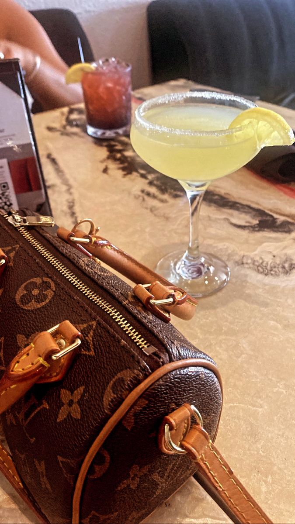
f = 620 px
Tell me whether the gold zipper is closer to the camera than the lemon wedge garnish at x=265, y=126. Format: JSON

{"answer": true}

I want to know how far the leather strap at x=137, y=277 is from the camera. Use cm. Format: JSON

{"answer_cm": 45.6}

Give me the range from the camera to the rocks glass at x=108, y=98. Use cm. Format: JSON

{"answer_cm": 76.3}

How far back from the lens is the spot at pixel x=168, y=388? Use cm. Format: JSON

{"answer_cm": 34.1}

